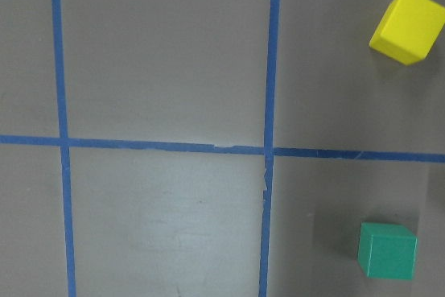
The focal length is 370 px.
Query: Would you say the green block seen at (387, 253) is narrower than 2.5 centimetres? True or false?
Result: False
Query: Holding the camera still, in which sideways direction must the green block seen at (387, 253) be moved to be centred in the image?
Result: left
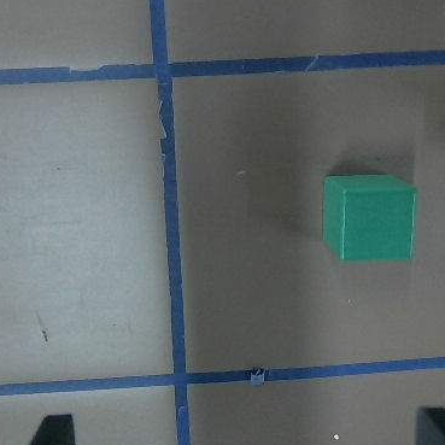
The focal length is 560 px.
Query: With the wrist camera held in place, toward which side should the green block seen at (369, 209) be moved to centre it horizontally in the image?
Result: left
